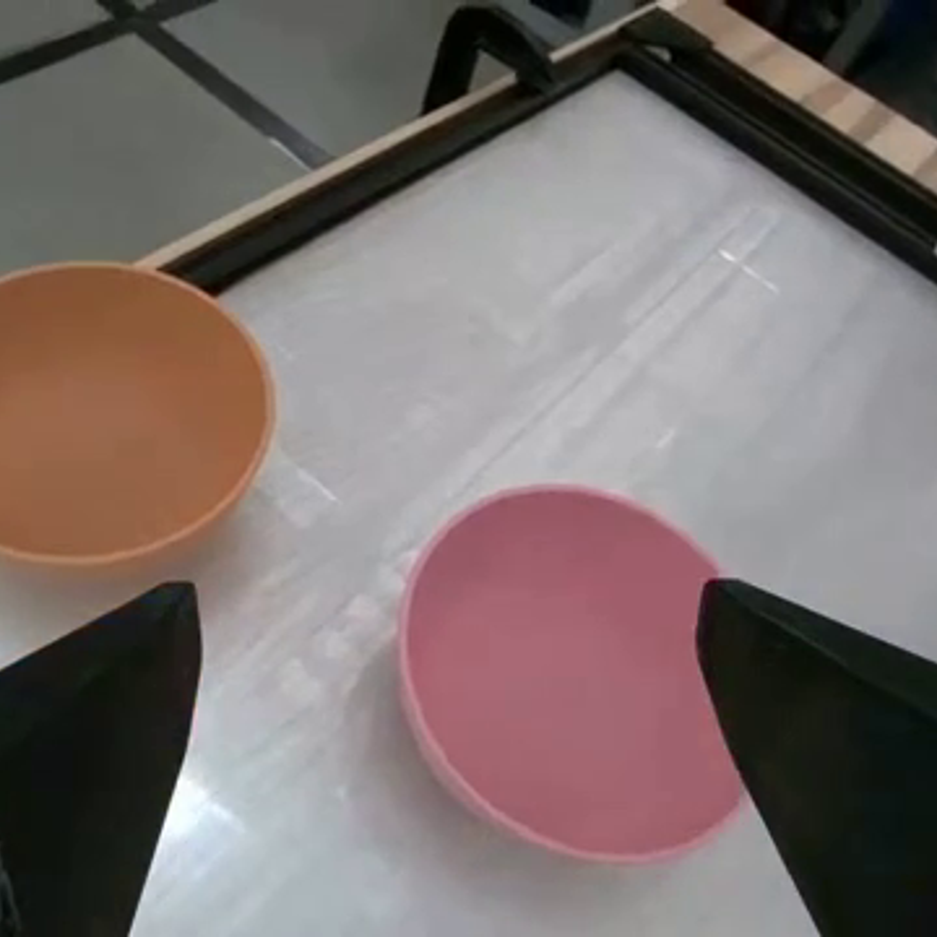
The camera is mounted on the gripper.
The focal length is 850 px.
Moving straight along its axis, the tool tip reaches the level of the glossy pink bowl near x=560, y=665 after 226 mm.
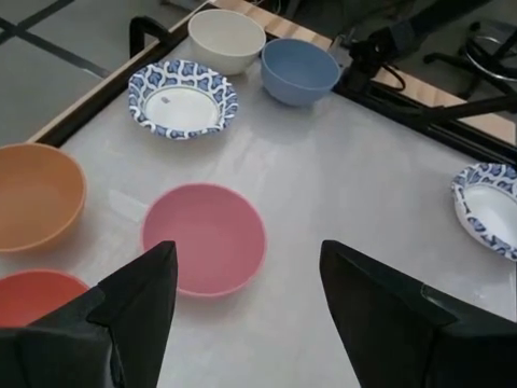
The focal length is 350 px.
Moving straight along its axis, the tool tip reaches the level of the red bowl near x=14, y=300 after 209 mm.
